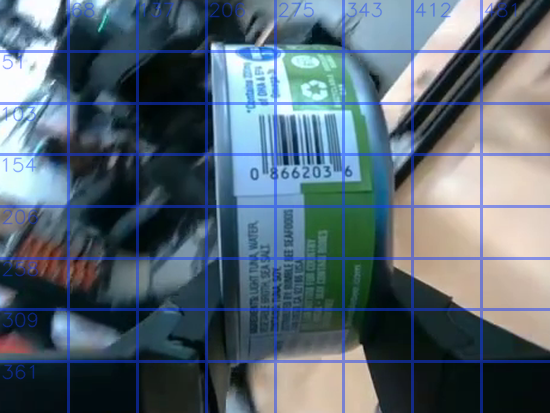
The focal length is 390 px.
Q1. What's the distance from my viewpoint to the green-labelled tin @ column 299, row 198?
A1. 7.3 cm.

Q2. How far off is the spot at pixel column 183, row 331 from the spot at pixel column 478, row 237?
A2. 43.5 cm.

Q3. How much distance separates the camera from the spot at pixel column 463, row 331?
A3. 6.5 cm.

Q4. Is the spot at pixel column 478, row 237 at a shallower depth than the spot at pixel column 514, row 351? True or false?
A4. False.

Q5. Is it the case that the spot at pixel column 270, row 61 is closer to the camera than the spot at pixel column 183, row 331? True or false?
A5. False.

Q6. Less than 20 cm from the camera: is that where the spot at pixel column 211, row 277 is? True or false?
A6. True.

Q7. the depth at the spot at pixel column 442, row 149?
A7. 53.3 cm.

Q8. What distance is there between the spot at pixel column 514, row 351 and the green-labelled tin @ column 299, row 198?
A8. 4.1 cm.

